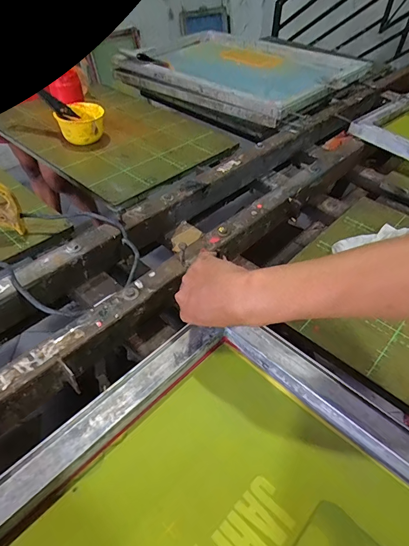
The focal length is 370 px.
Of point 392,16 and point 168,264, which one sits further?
point 392,16

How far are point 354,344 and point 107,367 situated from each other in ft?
2.851

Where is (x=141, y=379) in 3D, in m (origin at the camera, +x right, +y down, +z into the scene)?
(-0.074, 0.124, 0.430)

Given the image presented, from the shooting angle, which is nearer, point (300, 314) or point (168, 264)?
point (300, 314)

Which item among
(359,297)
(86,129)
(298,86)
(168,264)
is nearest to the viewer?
(359,297)

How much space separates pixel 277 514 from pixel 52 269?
41.8 cm

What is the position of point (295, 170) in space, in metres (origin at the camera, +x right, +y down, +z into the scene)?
(0.253, -0.284, 1.017)

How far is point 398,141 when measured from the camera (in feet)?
2.620

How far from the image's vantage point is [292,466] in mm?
393

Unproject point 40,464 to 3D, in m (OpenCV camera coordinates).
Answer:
(-0.163, 0.189, 0.363)

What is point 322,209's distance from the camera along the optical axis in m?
0.783

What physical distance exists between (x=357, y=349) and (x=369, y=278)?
0.747 feet

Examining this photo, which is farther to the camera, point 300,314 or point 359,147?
point 359,147

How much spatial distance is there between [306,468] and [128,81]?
3.921 ft

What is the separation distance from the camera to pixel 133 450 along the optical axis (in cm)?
38.8

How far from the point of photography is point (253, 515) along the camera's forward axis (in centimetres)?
35.9

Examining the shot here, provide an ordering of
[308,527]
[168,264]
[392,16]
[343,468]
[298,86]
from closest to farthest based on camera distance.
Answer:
[308,527] → [343,468] → [168,264] → [298,86] → [392,16]

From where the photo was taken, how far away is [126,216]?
2.030ft

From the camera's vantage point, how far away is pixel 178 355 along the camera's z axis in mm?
456

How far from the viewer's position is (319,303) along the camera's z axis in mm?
335

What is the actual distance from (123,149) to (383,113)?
0.646 m

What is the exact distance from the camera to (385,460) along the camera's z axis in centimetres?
39.4

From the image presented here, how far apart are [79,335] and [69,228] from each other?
27.7 centimetres
